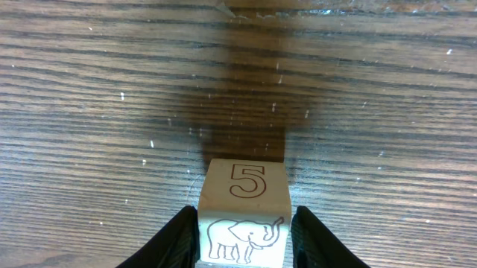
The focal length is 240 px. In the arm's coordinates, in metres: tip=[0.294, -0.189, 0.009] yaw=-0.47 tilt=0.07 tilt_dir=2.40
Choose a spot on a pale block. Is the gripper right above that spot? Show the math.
Pale block: at (244, 202)
Where the gripper would land: (236, 220)
Offset right in the image ≈ 0.003 m
Offset up in the image ≈ 0.016 m
Image right, in the arm's axes = (cos(yaw), sin(yaw)) = (cos(-0.47), sin(-0.47)) = (0.892, -0.453)
Image up, in the arm's axes = (-sin(yaw), cos(yaw)) = (0.453, 0.892)
Move = offset right × image right + offset up × image up = 0.003 × (0.892, -0.453) + 0.016 × (0.453, 0.892) = (0.010, 0.013) m
New position = tip + move = (0.294, -0.189) + (0.010, 0.013) = (0.304, -0.176) m
Length of the move = √(0.010² + 0.013²) = 0.016 m
Lined up (within 0.02 m)? 0.016 < 0.02, so yes
